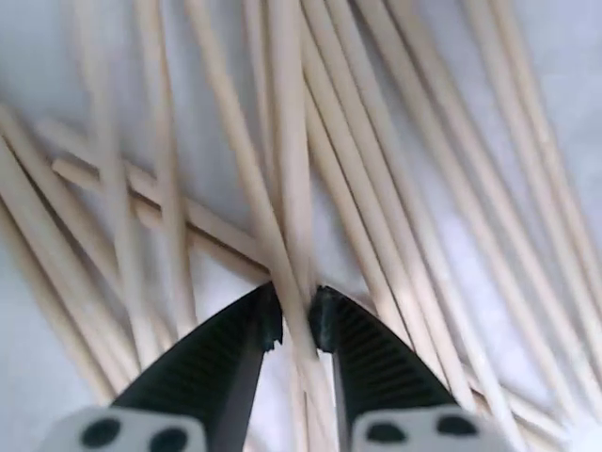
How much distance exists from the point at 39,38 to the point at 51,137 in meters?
0.02

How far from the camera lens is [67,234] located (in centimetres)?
11.6

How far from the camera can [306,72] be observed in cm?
10.8

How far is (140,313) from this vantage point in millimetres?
121

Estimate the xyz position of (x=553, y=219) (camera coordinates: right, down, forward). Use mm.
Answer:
(74, -2, 130)

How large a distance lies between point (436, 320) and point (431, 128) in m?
0.06

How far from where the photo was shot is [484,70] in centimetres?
11.7

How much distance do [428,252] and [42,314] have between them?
114mm

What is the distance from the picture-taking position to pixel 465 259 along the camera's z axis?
0.445 feet

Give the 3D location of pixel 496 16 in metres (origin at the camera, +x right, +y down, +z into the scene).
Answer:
(0.049, -0.055, 0.112)

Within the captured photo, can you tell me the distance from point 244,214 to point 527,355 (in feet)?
0.36

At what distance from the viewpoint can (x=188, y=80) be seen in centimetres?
11.0

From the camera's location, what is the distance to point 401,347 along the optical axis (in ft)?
0.33

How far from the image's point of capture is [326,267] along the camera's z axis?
5.10 inches

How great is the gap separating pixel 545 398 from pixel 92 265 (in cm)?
15.8

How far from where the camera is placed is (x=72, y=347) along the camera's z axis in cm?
12.2

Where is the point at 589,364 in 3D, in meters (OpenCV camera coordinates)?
(0.096, 0.048, 0.147)
